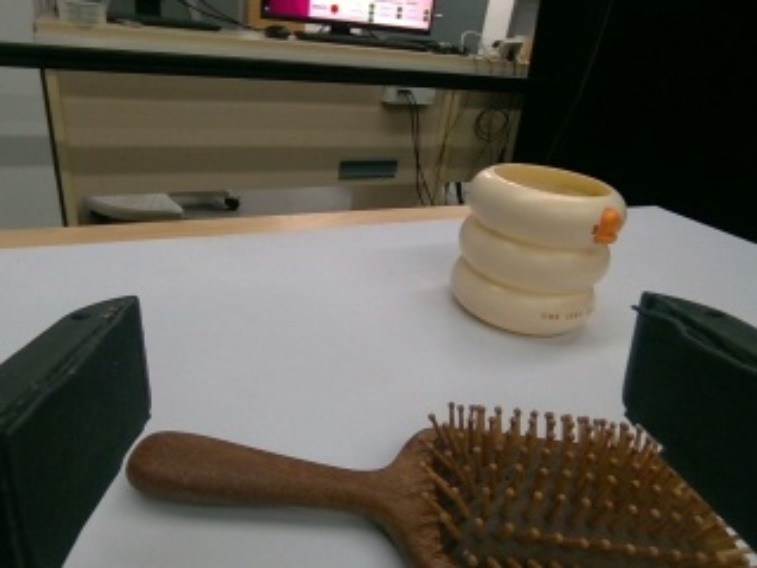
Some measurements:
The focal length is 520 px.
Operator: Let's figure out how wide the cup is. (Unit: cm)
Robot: 9.8
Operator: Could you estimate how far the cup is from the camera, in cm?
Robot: 32.7
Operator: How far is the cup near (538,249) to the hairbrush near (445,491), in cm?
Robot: 18.9
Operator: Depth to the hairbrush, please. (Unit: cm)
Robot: 19.3
